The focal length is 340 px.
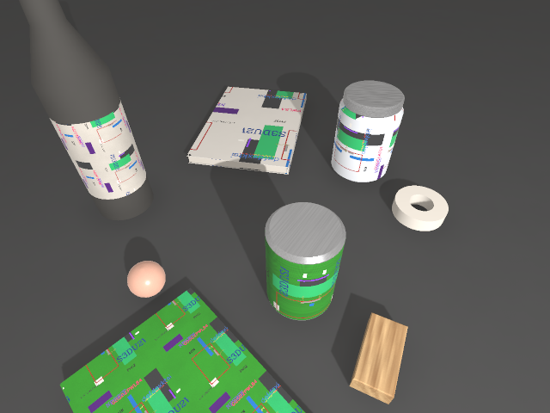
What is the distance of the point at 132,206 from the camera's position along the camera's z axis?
0.457 meters

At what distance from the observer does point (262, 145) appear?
56.1 cm

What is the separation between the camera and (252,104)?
65.6 centimetres

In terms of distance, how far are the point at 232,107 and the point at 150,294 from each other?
1.327ft

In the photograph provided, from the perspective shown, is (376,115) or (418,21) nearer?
(376,115)

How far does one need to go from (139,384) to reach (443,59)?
3.006 ft

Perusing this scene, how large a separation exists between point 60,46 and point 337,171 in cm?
37.3

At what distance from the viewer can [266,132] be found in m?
0.588

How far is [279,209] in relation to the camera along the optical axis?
0.325 meters

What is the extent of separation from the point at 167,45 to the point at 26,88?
1.146 feet

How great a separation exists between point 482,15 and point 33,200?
130.8cm

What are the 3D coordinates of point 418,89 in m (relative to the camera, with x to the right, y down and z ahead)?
(0.306, -0.249, 0.727)

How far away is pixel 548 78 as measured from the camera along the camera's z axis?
2.505 feet

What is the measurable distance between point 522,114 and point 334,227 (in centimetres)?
58.2

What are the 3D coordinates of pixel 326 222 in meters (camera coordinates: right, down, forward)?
(0.047, 0.015, 0.314)

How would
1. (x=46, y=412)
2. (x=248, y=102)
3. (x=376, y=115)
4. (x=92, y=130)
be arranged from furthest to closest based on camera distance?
(x=248, y=102) > (x=376, y=115) > (x=92, y=130) > (x=46, y=412)

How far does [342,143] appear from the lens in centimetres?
48.5

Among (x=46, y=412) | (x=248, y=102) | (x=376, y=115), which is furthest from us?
(x=248, y=102)

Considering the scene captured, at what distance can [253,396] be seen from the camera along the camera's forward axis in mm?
299

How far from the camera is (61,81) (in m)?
0.329

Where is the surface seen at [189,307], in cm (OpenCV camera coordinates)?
(-9.0, 10.6, 35.9)

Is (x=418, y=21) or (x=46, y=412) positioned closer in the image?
(x=46, y=412)

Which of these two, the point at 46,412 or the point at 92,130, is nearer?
the point at 46,412
